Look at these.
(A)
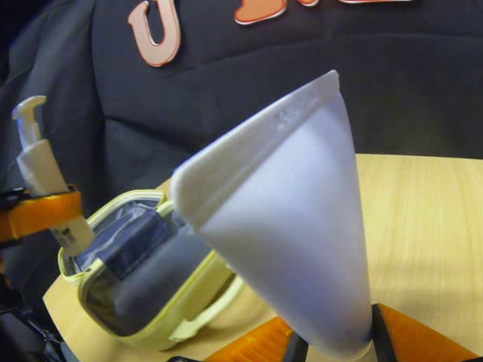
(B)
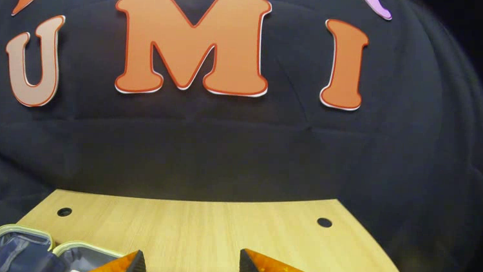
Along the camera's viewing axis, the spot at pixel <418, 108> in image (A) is 36.2 cm out.
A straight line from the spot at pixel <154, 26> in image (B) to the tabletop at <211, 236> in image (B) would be 58.6 cm long.
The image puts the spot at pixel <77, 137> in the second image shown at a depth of 43.5 cm.
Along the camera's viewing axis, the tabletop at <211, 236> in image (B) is 45.2 cm out.
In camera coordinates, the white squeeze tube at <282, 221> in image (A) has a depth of 6.5 cm.
